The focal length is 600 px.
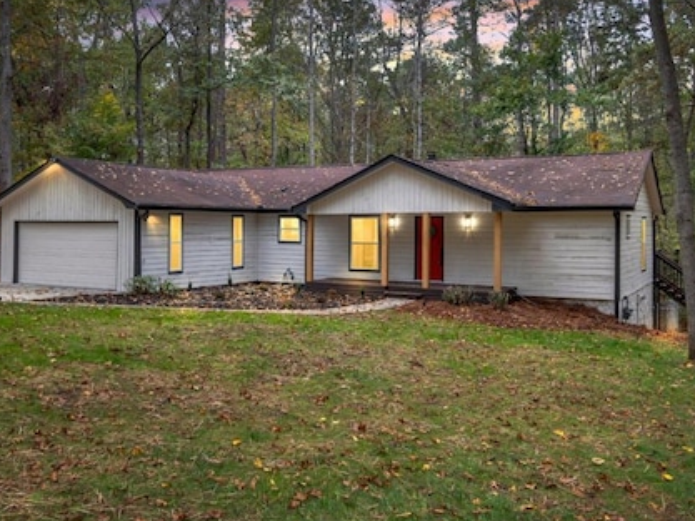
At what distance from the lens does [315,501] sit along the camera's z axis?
4308mm

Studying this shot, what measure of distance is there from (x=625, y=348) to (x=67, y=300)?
11639 millimetres

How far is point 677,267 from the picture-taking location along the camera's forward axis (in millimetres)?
20294

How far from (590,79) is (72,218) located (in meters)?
25.8

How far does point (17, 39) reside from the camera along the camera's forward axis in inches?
844

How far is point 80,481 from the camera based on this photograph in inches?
166

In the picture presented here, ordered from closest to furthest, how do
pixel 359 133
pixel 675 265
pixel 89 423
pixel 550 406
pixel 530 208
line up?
1. pixel 89 423
2. pixel 550 406
3. pixel 530 208
4. pixel 675 265
5. pixel 359 133

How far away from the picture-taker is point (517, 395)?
7.41 metres

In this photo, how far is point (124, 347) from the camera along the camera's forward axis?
8.48 metres

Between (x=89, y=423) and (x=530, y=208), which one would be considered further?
(x=530, y=208)

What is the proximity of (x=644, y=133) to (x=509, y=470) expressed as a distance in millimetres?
29265

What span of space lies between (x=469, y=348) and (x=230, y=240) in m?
10.3

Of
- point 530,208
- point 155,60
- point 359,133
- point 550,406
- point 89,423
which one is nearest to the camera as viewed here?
point 89,423

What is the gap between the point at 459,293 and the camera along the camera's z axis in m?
15.2

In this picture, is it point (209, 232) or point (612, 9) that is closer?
point (209, 232)

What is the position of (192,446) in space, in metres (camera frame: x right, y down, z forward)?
(-1.30, 1.55, 5.04)

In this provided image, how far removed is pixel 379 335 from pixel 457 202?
19.3ft

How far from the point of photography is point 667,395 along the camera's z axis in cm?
791

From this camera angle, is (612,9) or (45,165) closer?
(45,165)

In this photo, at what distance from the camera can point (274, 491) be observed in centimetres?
439

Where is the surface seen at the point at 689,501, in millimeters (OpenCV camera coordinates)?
(2595, 1834, 4894)

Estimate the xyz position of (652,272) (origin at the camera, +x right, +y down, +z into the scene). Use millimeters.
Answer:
(9833, 340, 20298)

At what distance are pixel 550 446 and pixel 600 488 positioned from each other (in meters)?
0.80
